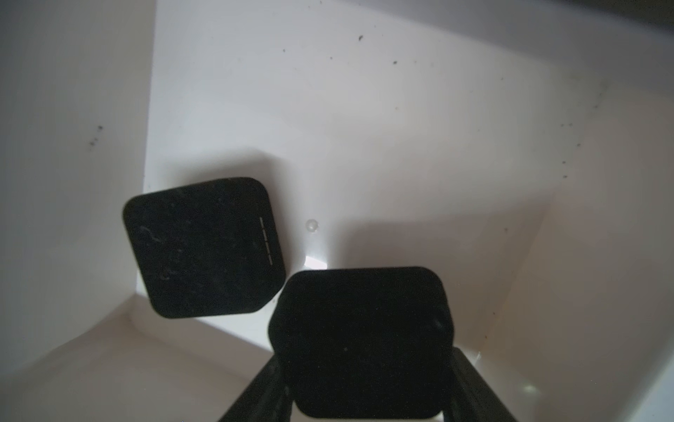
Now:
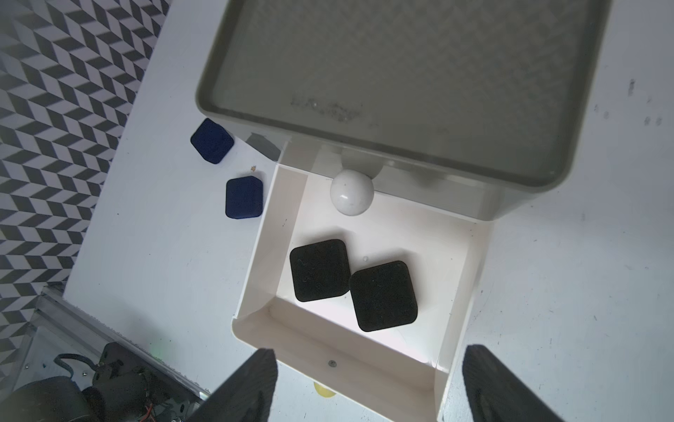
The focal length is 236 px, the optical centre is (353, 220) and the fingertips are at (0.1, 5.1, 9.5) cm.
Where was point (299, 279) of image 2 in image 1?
[152, 273]
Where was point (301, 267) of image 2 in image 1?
[151, 246]
